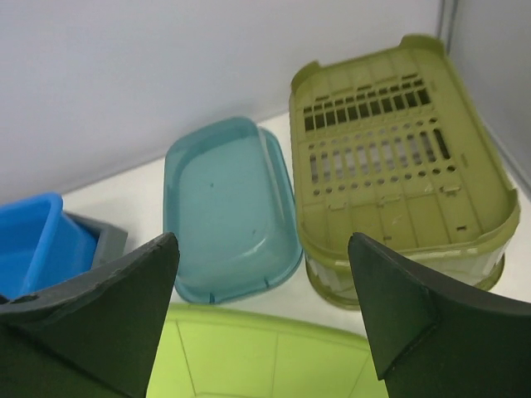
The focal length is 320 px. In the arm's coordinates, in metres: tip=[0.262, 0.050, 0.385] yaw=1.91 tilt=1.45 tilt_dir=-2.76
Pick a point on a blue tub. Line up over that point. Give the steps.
Blue tub: at (46, 249)
Where the gripper would land: (334, 329)
Gap right in the image: about -0.394 m
Gap up in the image: about 0.123 m
Image right, in the arm's axes = (cos(yaw), sin(yaw)) = (cos(1.91), sin(1.91)) = (-0.333, 0.943)
Image up, in the arm's axes = (-sin(yaw), cos(yaw)) = (-0.943, -0.333)
Move = gap right * image right + gap up * image up = -0.394 * (-0.333, 0.943) + 0.123 * (-0.943, -0.333) = (0.015, -0.413) m
New position = tip + move = (0.262, 0.050) + (0.015, -0.413) = (0.277, -0.363) m
Distance to move = sqrt(0.015^2 + (-0.413)^2) = 0.413 m
Lined up to begin with (within 0.02 m)? 0.413 >= 0.02, so no
